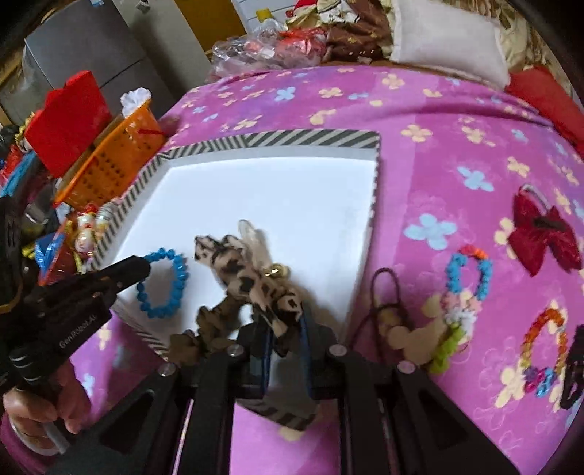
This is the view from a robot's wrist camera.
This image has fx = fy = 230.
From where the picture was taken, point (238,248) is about 163 millimetres away.
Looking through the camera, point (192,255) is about 208 millimetres away.
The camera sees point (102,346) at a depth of 195 millimetres.
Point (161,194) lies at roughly 293 millimetres from the camera.
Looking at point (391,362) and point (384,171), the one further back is point (384,171).
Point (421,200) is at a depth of 163 millimetres.
